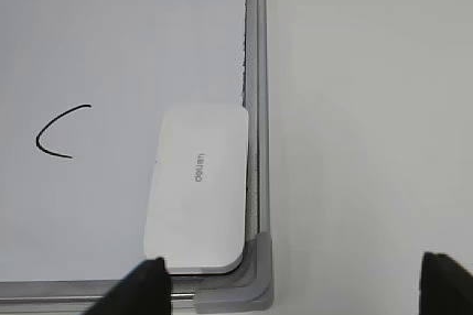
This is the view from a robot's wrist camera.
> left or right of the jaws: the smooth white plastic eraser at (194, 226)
It's left for the smooth white plastic eraser at (194, 226).
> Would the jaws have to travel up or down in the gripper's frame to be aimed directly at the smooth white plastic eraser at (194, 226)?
In the gripper's own frame, pointing straight at the smooth white plastic eraser at (194, 226) requires the gripper to move down.
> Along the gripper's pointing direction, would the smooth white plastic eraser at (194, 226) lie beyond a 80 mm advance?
Yes
